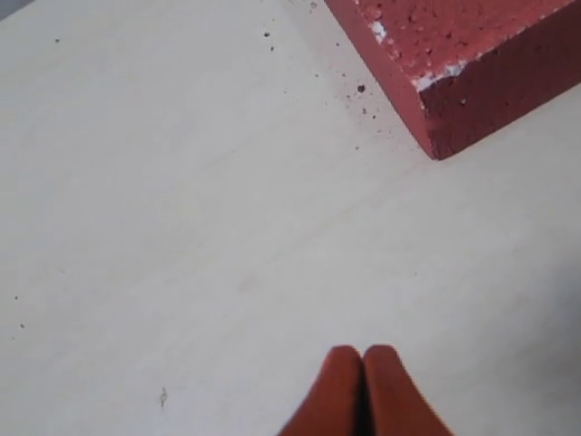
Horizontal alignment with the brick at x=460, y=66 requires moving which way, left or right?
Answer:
right
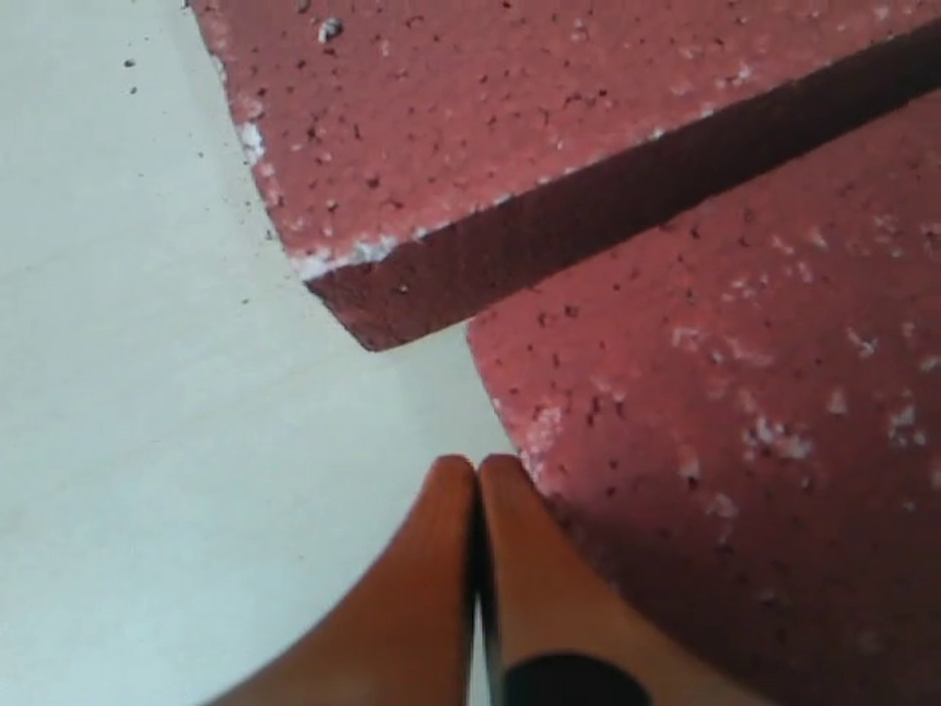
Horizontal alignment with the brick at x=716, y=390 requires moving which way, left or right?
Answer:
right
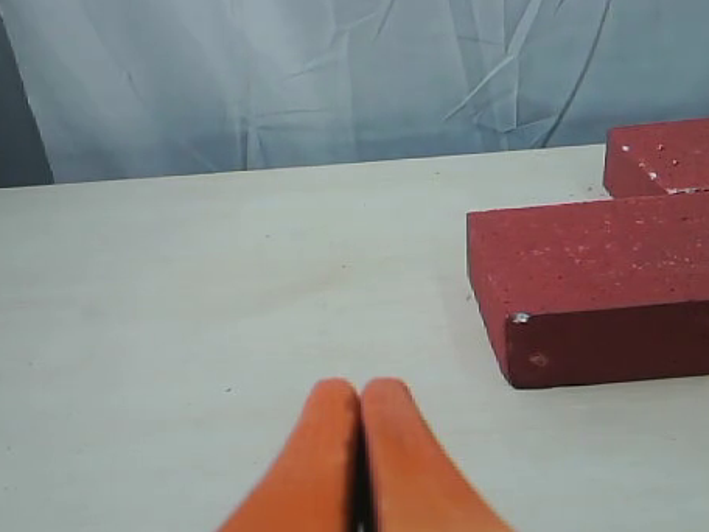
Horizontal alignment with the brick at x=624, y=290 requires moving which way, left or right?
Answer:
right
